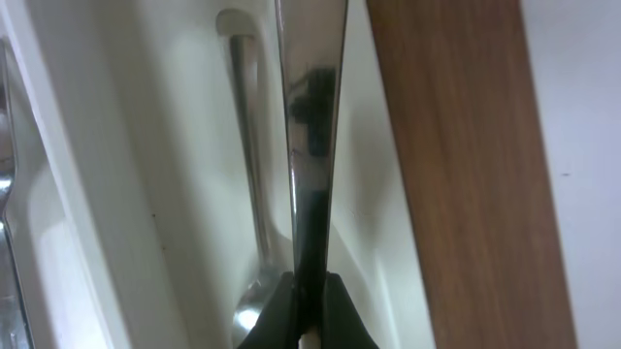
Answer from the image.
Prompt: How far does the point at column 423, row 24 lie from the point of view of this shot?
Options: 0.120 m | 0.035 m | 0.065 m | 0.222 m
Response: 0.222 m

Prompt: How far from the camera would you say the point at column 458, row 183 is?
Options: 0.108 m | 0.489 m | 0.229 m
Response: 0.229 m

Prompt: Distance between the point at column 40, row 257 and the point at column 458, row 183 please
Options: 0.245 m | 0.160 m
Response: 0.245 m

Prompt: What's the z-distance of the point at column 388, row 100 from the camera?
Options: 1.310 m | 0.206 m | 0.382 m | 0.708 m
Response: 0.206 m

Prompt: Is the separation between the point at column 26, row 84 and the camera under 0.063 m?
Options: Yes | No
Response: No

